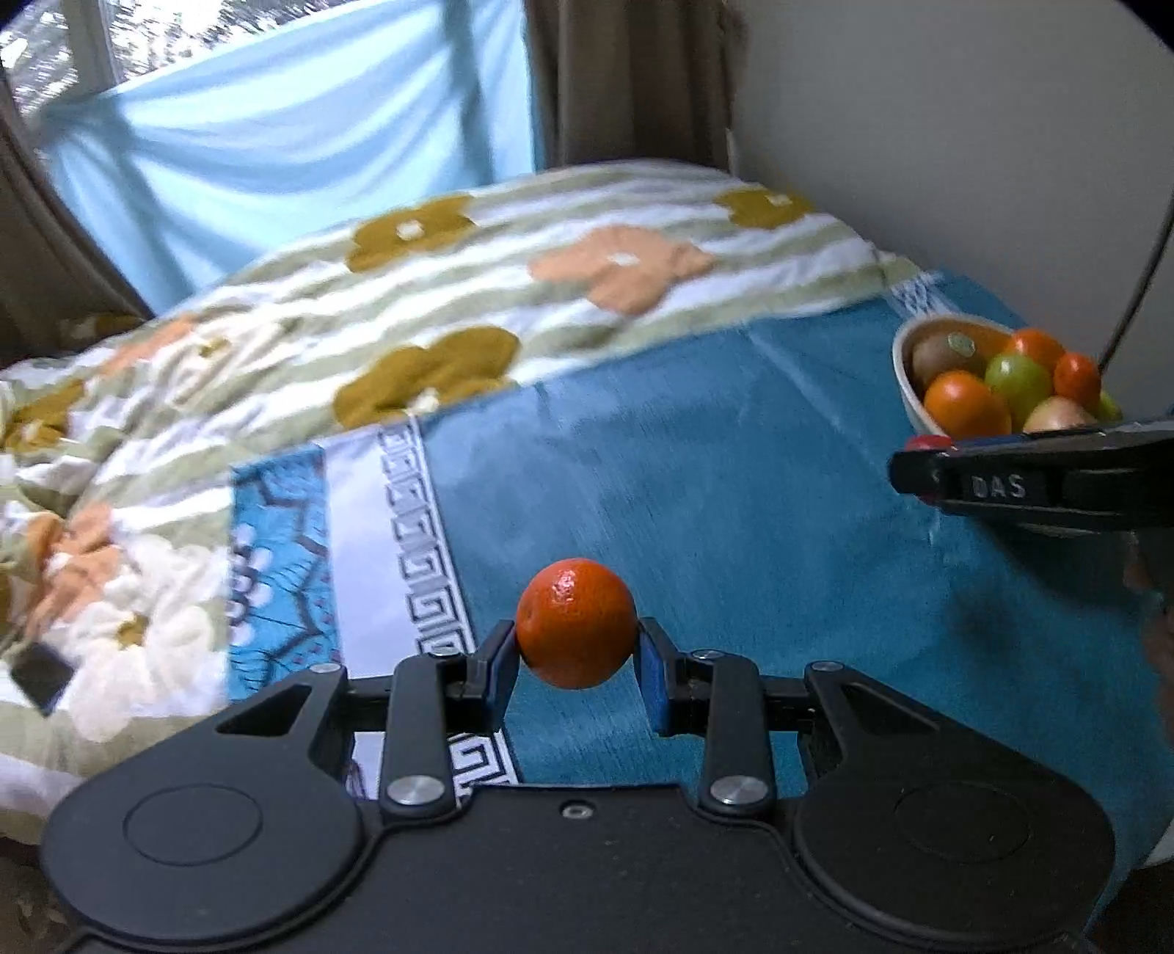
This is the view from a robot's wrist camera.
1. Which way would a fan aimed from the kiwi located at x=943, y=352 at the small orange fruit located at x=577, y=624 push the air, left or right as seen by the camera?
left
2. Suppose a depth-based mist overlay is applied to the picture. Which of the green apple located at x=1017, y=379 or the small orange fruit located at x=577, y=624 would be hidden less by the mist?
the small orange fruit
3. Filling the blank in 'the green apple located at x=1017, y=379 is to the ___ of the small orange fruit located at x=577, y=624', which word makes it true, left or right?
right
